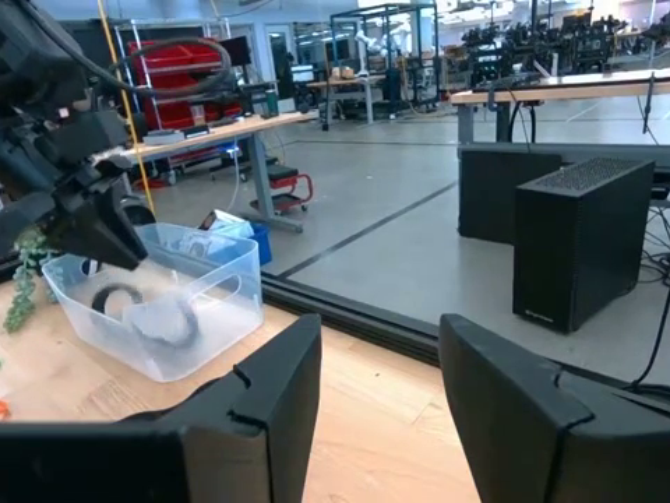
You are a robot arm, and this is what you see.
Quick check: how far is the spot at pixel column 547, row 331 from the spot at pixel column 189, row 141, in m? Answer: 1.99 m
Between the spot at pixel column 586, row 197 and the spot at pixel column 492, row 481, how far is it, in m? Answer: 1.66 m
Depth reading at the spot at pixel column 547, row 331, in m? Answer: 1.72 m
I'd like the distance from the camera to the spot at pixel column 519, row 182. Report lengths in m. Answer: 2.30 m
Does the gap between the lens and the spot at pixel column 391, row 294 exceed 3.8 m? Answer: no
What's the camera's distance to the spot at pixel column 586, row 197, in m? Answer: 1.51 m
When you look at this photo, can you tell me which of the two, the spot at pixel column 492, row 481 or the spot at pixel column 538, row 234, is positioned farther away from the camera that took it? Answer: the spot at pixel column 538, row 234
